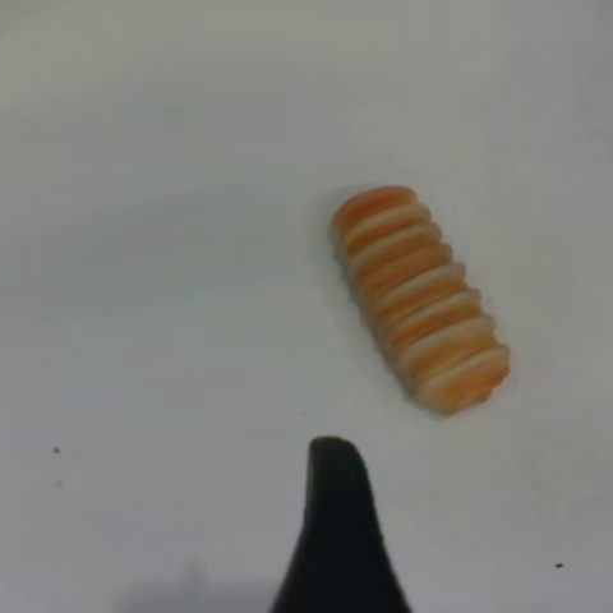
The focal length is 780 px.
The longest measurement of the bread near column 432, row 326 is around 15 cm.
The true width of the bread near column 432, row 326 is 6 cm.
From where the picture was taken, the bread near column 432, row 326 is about 46 cm away.
